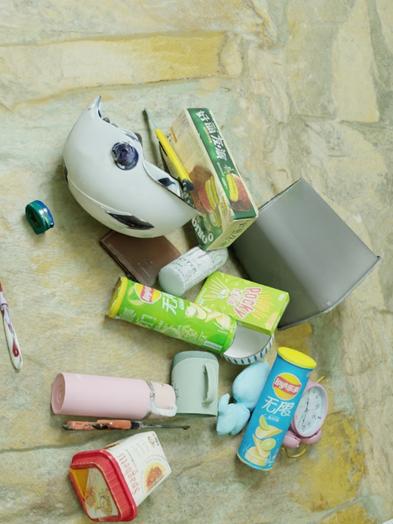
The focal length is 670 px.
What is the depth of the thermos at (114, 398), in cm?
107.8
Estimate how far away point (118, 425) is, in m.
1.069
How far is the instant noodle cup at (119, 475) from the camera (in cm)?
105.0
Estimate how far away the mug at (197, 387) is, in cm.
114.3
